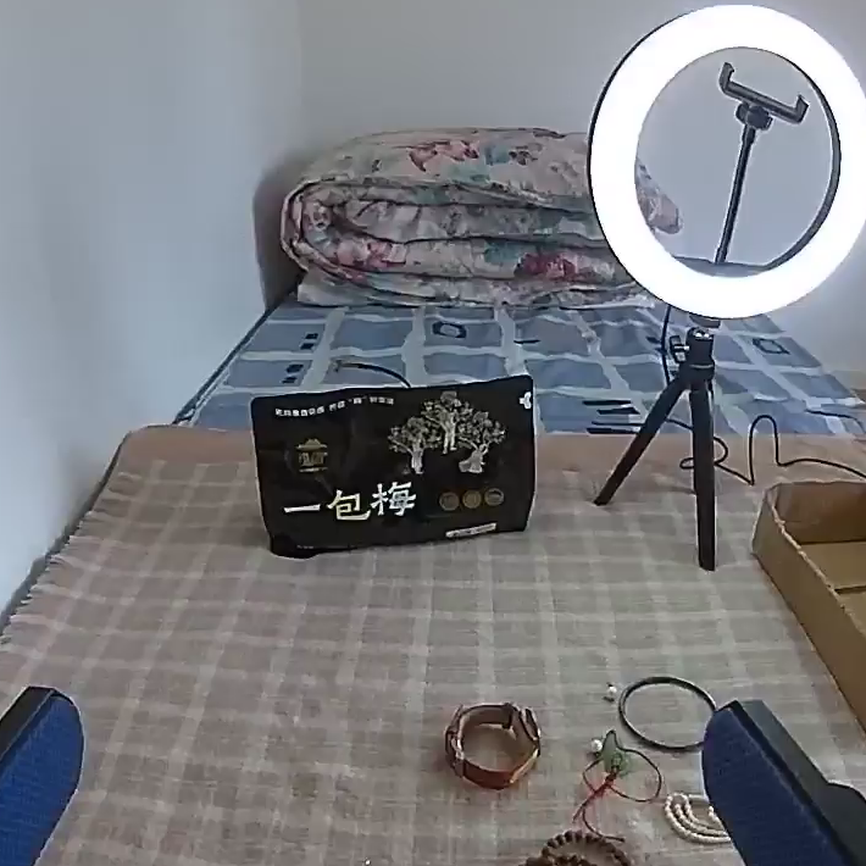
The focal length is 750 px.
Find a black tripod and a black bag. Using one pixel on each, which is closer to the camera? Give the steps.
Black tripod: at (758, 109), depth ~ 46.6 cm
Black bag: at (357, 467), depth ~ 63.1 cm
Compare the depths: 46.6 < 63.1
Closer to the camera: black tripod
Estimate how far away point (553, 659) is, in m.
0.526
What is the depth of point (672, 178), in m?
1.701
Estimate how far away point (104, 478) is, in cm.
78.1
